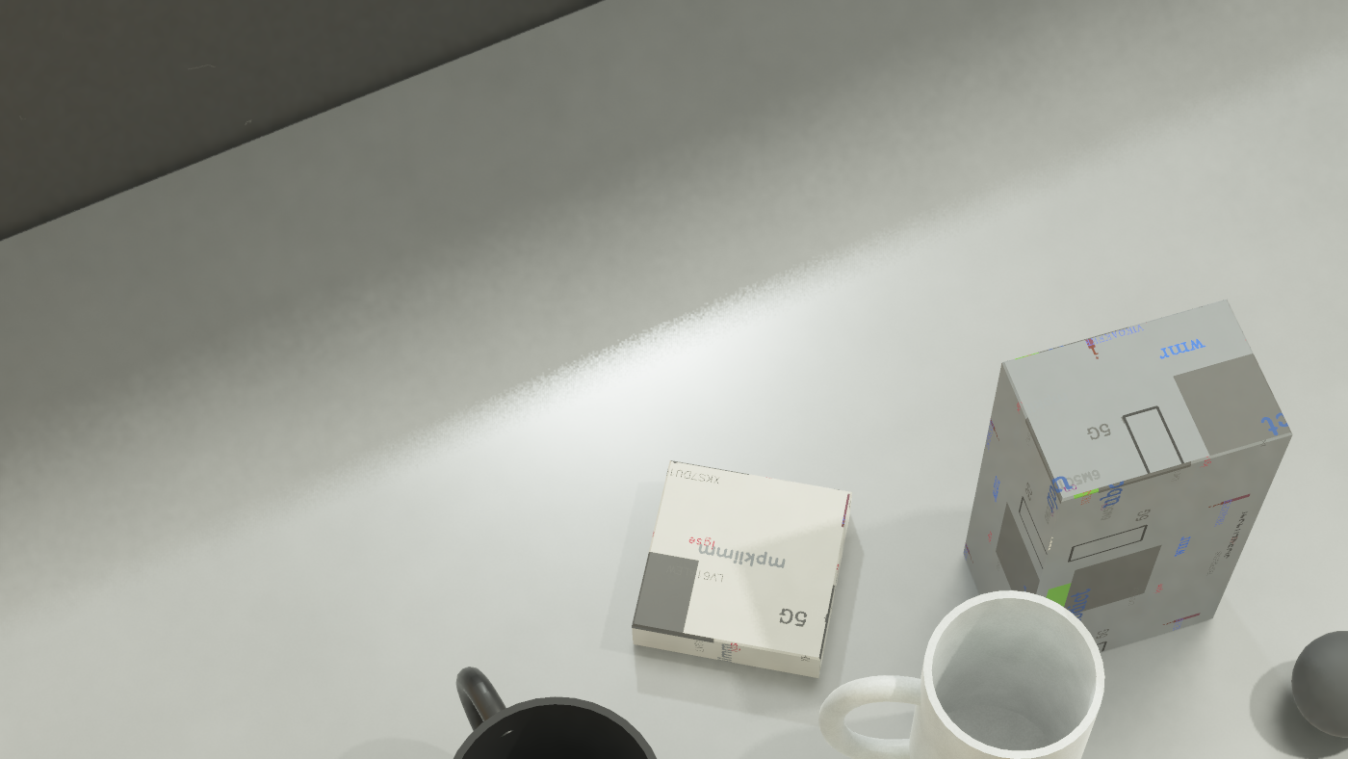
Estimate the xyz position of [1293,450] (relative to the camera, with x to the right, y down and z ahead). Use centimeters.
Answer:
(26.9, 3.1, 107.4)

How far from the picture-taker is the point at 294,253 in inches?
44.52

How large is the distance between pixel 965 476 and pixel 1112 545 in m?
0.15

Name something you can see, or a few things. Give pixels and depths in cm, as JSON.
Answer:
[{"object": "mug", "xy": [986, 687], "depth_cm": 99.8}]

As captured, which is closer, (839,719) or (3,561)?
(839,719)

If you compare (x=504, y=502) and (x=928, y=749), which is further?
(x=504, y=502)

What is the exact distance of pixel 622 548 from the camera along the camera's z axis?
3.466 feet

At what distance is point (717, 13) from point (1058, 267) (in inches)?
8.29

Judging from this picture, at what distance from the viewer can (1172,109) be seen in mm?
1161

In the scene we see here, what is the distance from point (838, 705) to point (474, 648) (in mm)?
179

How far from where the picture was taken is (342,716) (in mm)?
1022

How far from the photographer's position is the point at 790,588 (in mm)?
1023

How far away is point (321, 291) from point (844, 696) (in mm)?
335

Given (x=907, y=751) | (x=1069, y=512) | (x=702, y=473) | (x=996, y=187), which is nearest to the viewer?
(x=1069, y=512)

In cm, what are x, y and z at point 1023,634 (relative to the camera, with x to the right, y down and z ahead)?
(13.3, 9.7, 94.7)

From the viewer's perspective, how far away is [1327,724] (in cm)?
98.7

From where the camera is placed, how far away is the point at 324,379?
3.605ft

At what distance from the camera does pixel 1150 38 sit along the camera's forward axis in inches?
46.50
